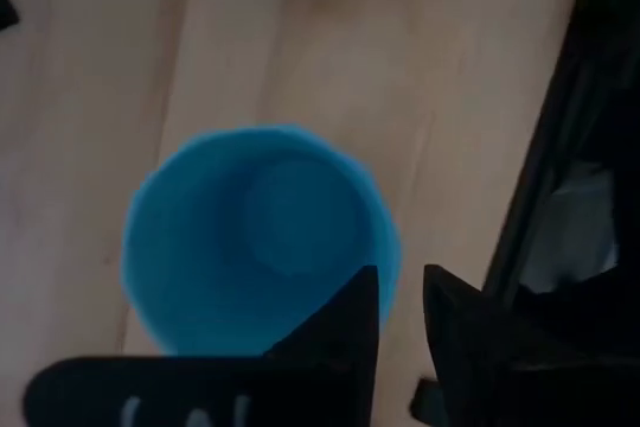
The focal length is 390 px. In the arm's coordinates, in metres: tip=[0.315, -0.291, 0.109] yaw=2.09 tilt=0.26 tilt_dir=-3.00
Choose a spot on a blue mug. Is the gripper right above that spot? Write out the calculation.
Blue mug: at (255, 237)
Spot straight below the gripper: (368, 229)
Error right in the image ≈ -0.063 m
Error up in the image ≈ -0.003 m
Image right, in the arm's axes = (cos(yaw), sin(yaw)) = (cos(2.09), sin(2.09)) = (-0.496, 0.868)
Image up, in the arm's axes = (-sin(yaw), cos(yaw)) = (-0.868, -0.496)
Move = error right × image right + error up × image up = -0.063 × (-0.496, 0.868) + (-0.003) × (-0.868, -0.496) = (0.034, -0.053) m
New position = tip + move = (0.315, -0.291) + (0.034, -0.053) = (0.349, -0.344) m
Distance to move = √(0.034² + (-0.053)²) = 0.063 m
Lined up (within 0.02 m)? 0.063 ≥ 0.02, so no
